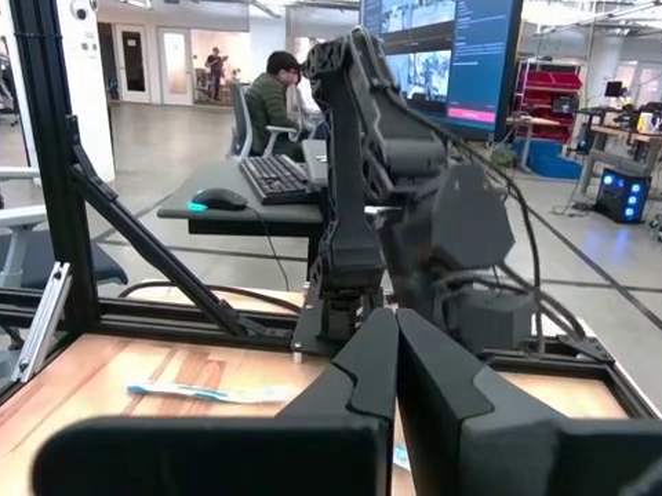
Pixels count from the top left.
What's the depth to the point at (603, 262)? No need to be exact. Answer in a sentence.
Relative to the camera, the point at (603, 262) sits at a depth of 333 centimeters.
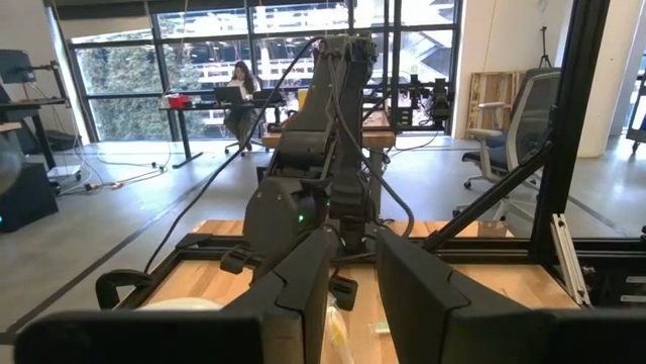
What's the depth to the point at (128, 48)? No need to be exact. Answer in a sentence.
Relative to the camera, the point at (128, 48) sits at a depth of 446 centimeters.
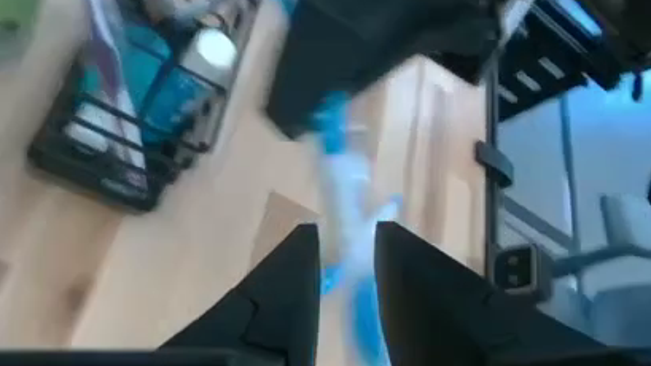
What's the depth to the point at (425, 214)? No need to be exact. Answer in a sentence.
Relative to the camera, the point at (425, 214) sits at a depth of 47 centimeters.
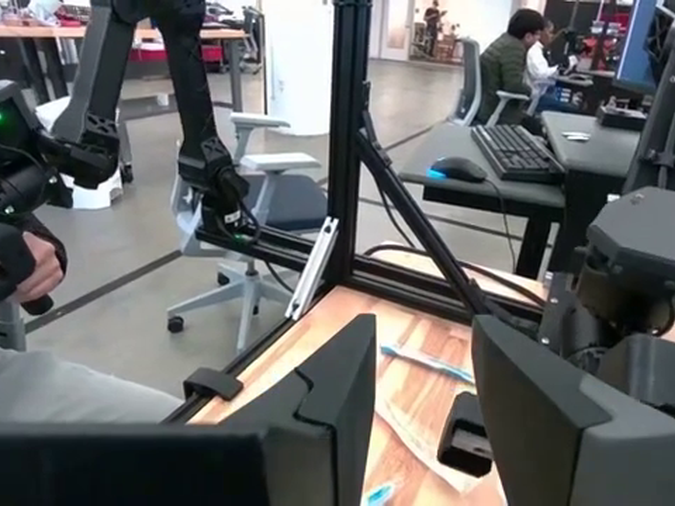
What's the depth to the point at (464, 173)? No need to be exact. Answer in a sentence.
Relative to the camera, the point at (464, 173) sits at a depth of 95 centimeters.
